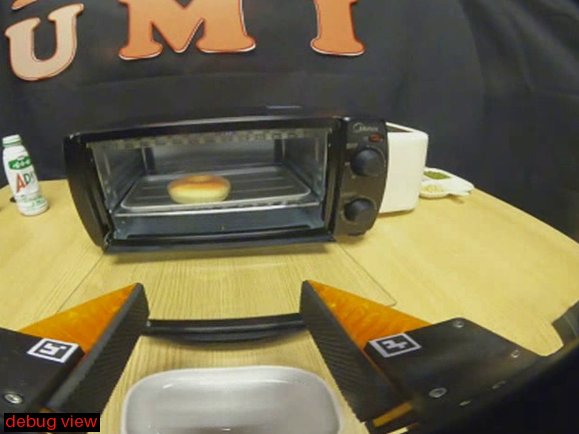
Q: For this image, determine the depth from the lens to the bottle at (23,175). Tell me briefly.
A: Close to 391 mm.
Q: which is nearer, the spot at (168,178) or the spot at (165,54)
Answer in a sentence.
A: The spot at (168,178) is nearer.
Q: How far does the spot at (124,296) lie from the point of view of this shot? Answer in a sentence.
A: I'd say 128 mm.
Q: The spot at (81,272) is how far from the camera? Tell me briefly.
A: About 308 mm.
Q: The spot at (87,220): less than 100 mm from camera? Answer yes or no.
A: no
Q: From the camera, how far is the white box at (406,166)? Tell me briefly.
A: 428 mm.
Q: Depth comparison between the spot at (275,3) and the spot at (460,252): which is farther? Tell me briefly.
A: The spot at (275,3), I'd say.
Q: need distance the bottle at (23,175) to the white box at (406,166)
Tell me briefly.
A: roughly 669 mm
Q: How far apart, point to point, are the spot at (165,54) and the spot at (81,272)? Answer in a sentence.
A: That's roughly 690 mm.
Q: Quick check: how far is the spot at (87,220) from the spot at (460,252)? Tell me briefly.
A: About 481 mm, straight-line.
